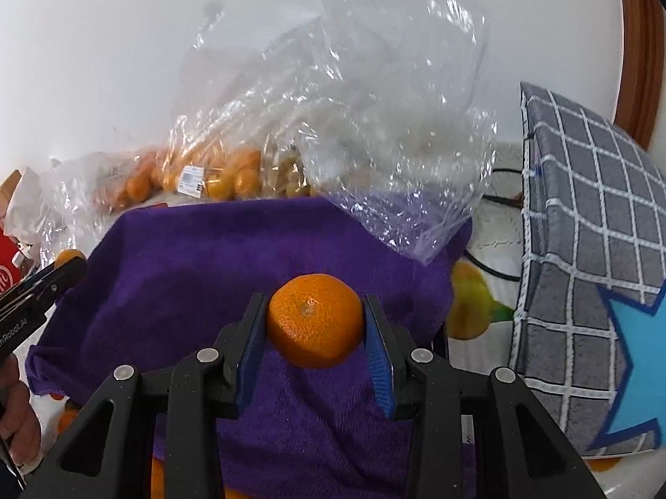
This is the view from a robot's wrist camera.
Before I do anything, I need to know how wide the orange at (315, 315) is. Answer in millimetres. 37 millimetres
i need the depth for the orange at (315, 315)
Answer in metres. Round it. 0.10 metres
